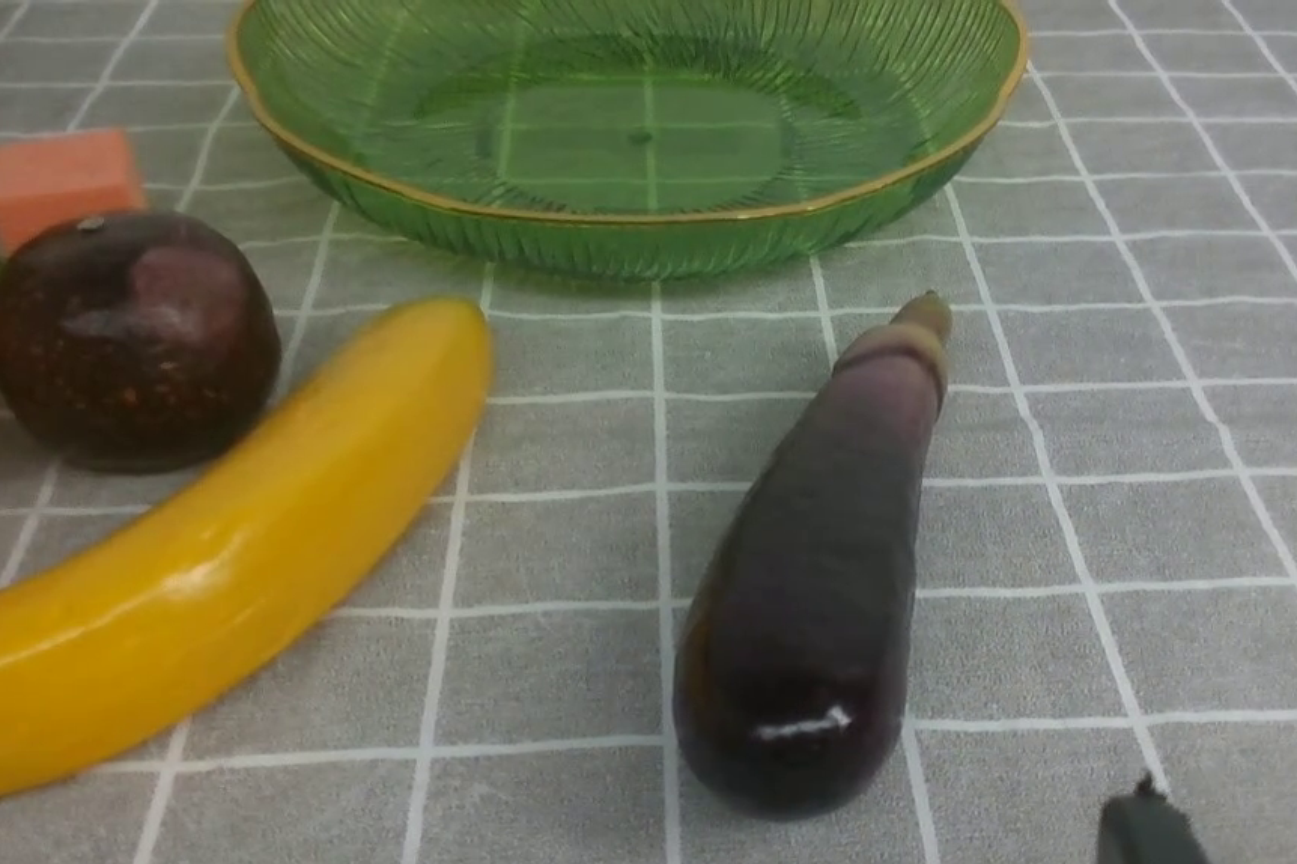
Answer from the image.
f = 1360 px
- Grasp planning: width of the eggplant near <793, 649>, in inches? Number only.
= 1.5
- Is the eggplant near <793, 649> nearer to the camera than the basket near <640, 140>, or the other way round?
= eggplant
